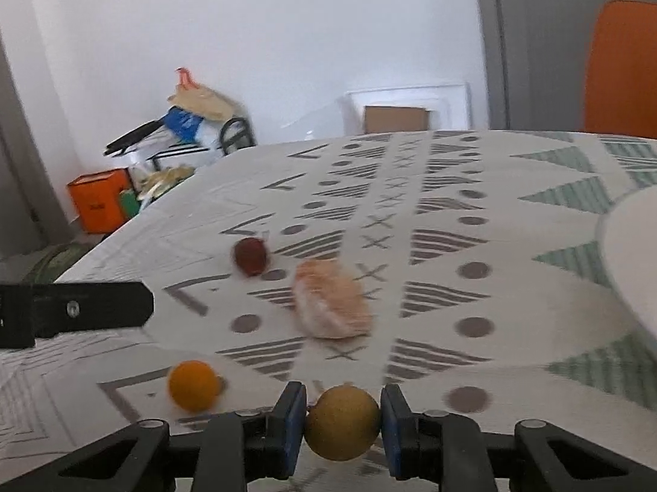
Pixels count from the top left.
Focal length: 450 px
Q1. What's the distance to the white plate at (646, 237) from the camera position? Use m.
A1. approximately 0.214 m

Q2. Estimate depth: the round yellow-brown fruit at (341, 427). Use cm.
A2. approximately 11.7 cm

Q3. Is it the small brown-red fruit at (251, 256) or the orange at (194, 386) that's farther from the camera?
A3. the small brown-red fruit

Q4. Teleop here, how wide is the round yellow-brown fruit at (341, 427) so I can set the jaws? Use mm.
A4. approximately 19 mm

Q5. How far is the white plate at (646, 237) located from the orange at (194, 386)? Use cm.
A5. approximately 25.2 cm

